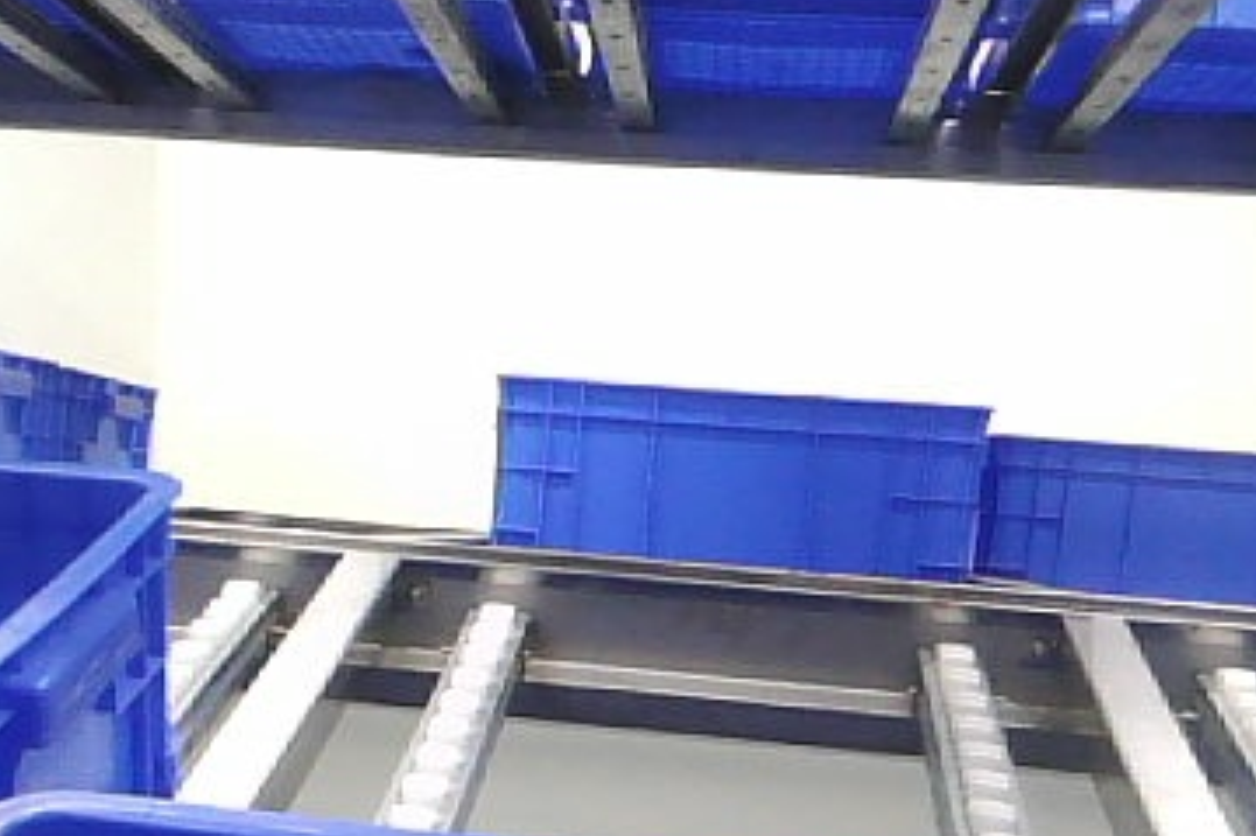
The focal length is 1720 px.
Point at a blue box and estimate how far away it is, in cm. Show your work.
Pixel: (631, 470)
Opposite edges: (500, 463), (978, 494)
Size in pixels = √((978 - 500)² + (494 - 463)²) = 479 px
Actual size ≈ 41.4 cm
Distance from the camera = focal length × actual size / size in pixels = 1720 × 41.4 / 479 = 148.7 cm
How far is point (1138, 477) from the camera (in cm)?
177.4
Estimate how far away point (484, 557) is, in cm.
119.0
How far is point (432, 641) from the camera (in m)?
1.190
